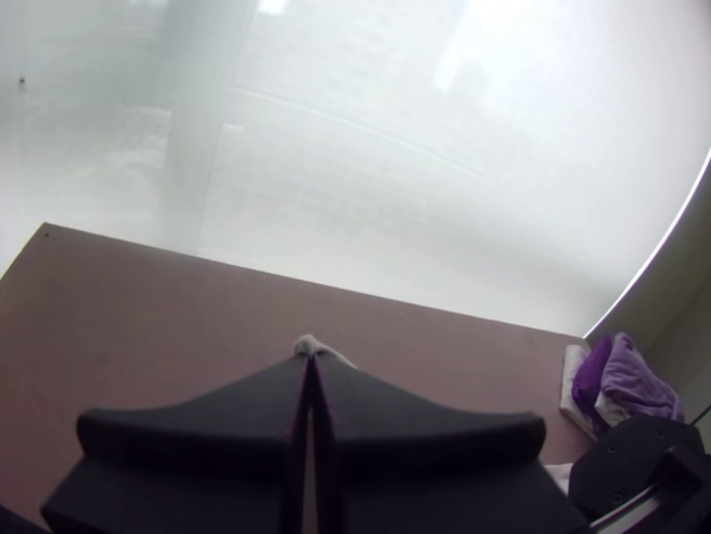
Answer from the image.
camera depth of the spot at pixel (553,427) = 46.9 centimetres
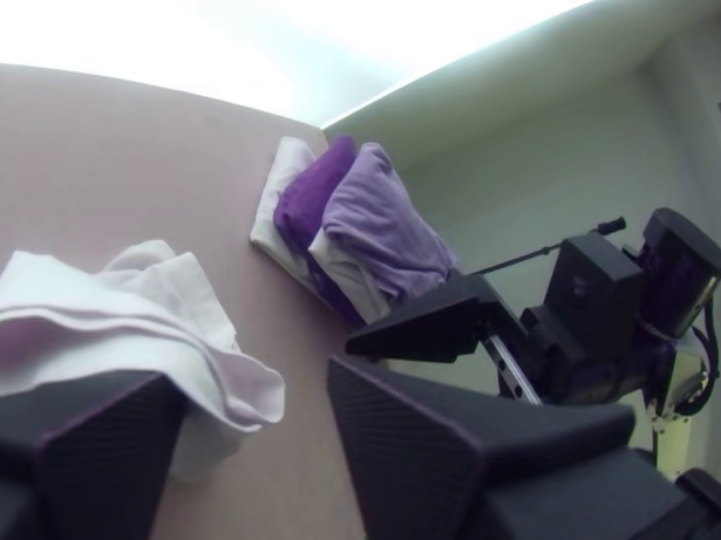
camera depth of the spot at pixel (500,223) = 179.3 centimetres
